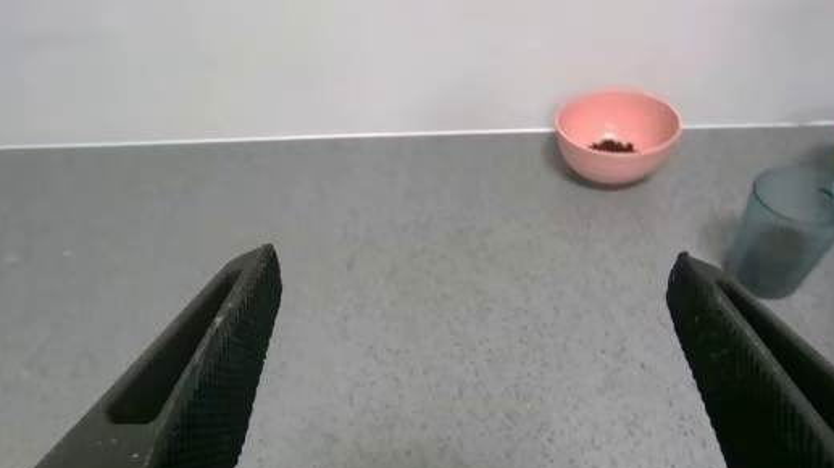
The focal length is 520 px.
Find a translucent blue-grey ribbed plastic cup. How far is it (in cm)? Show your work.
Pixel: (804, 207)
Edges: (751, 197), (821, 257)
Size in pixels = sqrt((821 - 751)**2 + (257 - 197)**2) = 92 px
Real size ~ 8.3 cm
Distance = focal length * real size / size in pixels = 520 * 8.3 / 92 = 46.9 cm
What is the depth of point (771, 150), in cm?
67.8
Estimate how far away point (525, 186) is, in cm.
67.9
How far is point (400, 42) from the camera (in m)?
0.692
